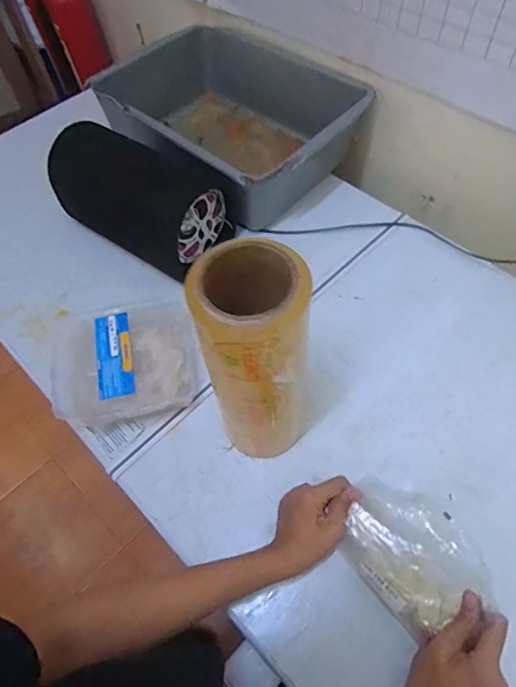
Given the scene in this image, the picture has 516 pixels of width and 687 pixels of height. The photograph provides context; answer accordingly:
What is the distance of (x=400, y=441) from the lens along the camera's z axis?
629mm

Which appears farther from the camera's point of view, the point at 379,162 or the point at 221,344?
the point at 379,162

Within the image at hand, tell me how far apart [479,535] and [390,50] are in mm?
764

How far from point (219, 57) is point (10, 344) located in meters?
0.765

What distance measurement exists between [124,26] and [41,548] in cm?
152.8

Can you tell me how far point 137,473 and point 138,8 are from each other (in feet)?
3.902

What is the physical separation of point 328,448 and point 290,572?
6.86 inches

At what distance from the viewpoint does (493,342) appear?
0.699m

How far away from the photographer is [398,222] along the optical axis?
2.770 feet

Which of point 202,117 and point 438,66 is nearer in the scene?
point 438,66

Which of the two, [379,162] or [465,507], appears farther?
[379,162]

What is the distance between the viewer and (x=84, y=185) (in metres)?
0.846

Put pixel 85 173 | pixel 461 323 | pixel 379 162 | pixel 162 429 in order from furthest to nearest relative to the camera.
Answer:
pixel 379 162 > pixel 85 173 > pixel 461 323 > pixel 162 429

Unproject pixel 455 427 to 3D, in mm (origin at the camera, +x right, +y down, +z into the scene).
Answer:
(273, 117, 635)

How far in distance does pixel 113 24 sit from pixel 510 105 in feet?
3.522

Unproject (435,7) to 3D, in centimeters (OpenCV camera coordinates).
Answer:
(25.9, -49.0, 67.0)

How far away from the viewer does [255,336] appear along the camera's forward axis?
1.229 feet

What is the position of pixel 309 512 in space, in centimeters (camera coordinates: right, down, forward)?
(5.9, 19.1, 51.9)

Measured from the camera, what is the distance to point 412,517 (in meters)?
0.523

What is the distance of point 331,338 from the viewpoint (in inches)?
27.71

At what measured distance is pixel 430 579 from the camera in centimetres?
50.6

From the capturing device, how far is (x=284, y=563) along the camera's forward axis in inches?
19.42

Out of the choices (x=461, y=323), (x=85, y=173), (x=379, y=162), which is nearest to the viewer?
(x=461, y=323)
